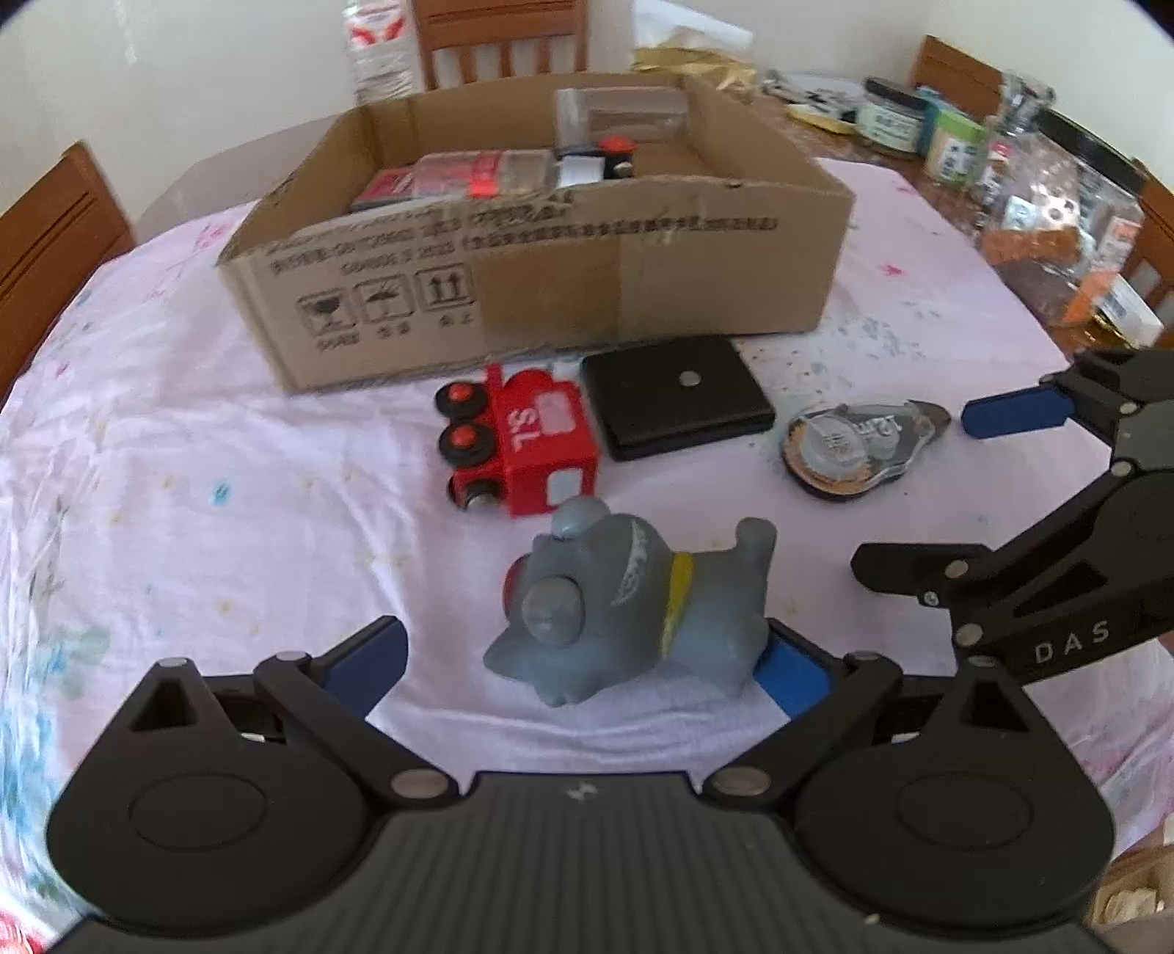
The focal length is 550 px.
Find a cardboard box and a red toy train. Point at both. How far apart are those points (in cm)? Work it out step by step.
Cardboard box: pixel (723, 236), depth ≈ 18.5 cm
Red toy train: pixel (515, 442), depth ≈ 16.7 cm
Offset across the image ≈ 10.9 cm
Depth offset = 18.5 - 16.7 = 1.8 cm
Distance = √(offset across the image² + depth offset²) = √(10.9² + 1.8²) = 11.0 cm
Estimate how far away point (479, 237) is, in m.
0.174
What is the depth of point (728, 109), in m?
0.266
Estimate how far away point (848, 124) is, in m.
0.438
